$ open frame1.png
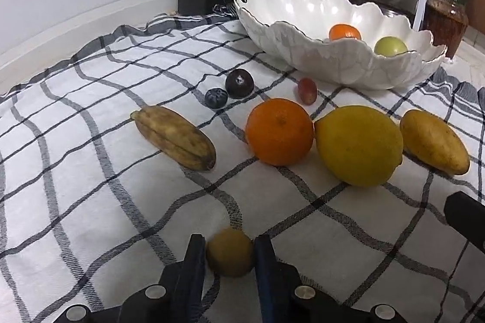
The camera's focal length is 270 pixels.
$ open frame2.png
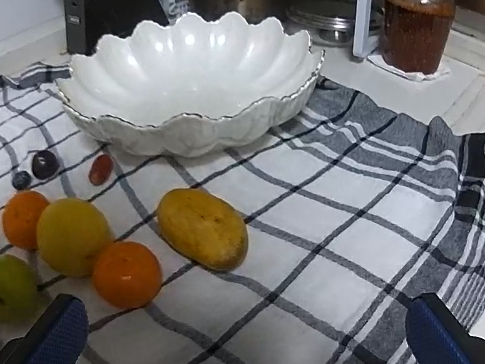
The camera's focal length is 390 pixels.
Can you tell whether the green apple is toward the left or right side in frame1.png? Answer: Right
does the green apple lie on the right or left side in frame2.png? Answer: Left
